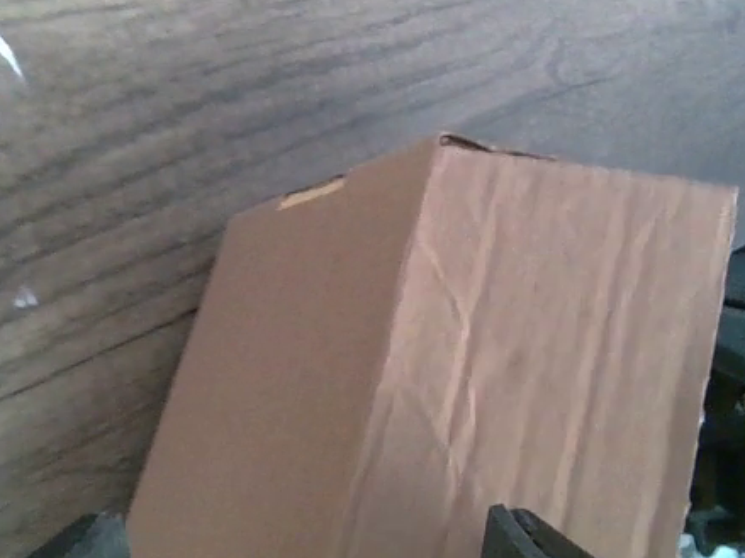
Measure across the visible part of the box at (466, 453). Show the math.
Physical span ≈ 12.6 cm
Edges: (168, 402), (688, 491)
Span in the image = √((688 − 168)² + (491 − 402)²) = 528 px
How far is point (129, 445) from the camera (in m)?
0.192
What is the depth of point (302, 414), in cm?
12.9
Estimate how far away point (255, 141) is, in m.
0.217
